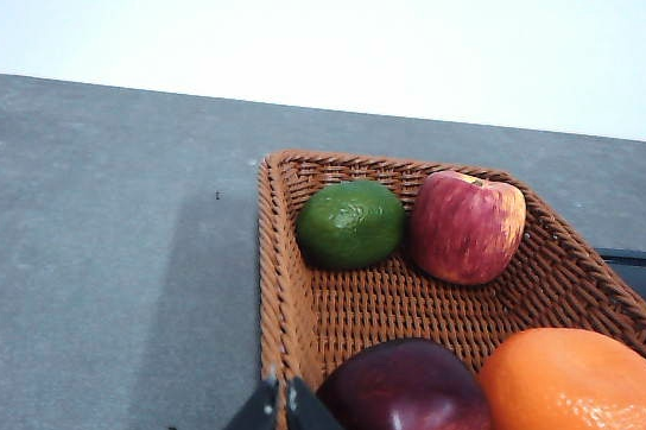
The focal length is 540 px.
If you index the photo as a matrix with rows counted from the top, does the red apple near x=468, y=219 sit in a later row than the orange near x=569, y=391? No.
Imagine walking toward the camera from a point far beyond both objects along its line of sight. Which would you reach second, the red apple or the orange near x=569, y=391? The orange.
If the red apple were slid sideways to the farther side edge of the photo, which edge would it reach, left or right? Left.
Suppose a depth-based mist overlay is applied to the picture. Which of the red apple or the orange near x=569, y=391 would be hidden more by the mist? The red apple.
